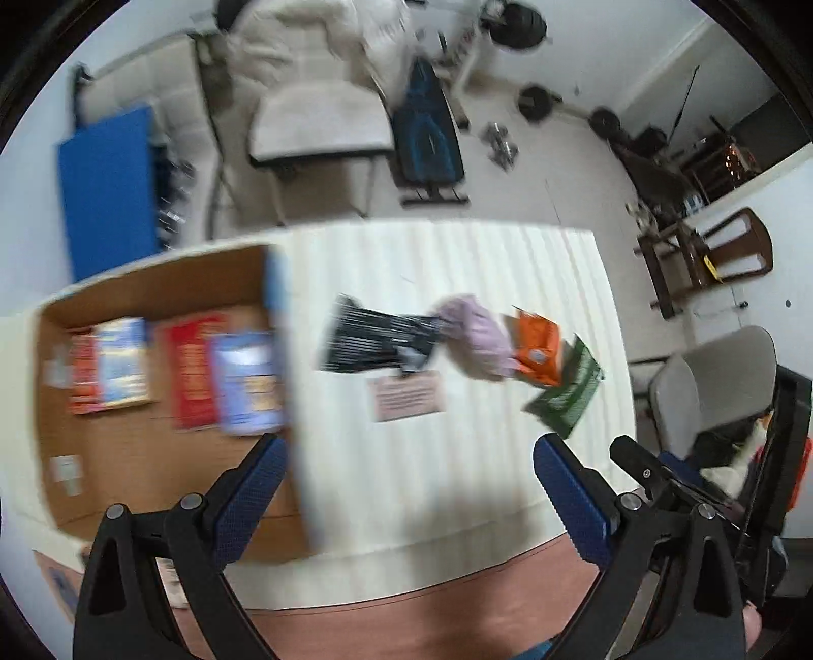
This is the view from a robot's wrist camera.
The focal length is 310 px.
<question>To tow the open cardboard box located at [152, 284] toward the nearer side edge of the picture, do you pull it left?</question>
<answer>yes</answer>
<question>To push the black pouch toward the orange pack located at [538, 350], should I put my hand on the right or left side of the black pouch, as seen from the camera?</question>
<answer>left</answer>
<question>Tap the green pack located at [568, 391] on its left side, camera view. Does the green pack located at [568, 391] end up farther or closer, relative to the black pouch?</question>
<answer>farther</answer>
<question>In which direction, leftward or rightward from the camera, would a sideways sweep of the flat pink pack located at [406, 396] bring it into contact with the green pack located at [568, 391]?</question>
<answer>rightward</answer>
